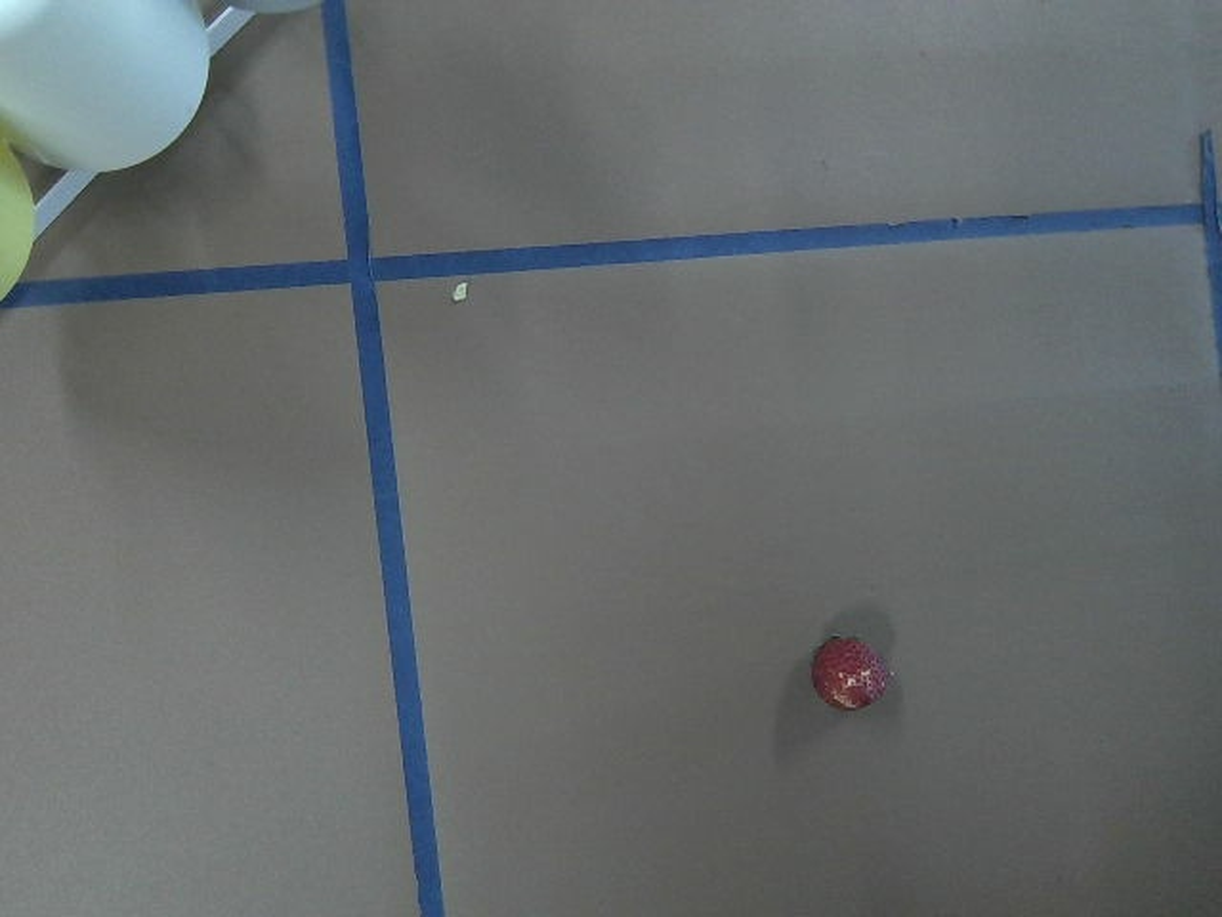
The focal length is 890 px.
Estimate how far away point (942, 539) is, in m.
0.405
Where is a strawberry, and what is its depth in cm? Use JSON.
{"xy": [850, 673], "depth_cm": 36.8}
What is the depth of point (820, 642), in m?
0.395
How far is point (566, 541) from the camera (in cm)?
37.7
